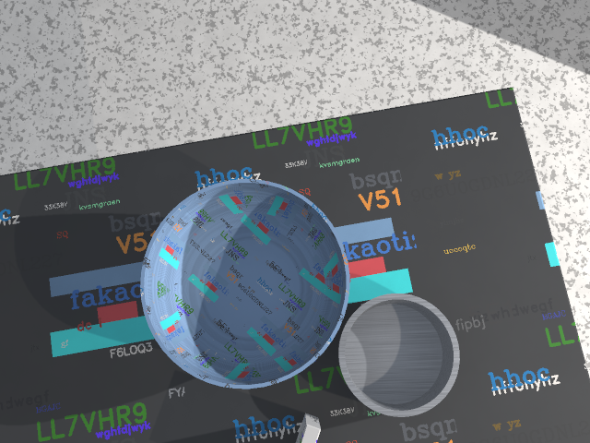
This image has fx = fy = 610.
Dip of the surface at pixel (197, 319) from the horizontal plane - 40°
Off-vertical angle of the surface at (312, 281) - 49°
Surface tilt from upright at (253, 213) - 40°
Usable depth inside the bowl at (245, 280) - 6.4 cm
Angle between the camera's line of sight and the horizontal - 79°
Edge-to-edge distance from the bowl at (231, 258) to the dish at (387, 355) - 1.3 cm
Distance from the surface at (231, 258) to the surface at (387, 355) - 15.4 cm
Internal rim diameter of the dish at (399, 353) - 8.5 cm
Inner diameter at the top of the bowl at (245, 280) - 15.0 cm
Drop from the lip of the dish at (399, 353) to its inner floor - 2.9 cm
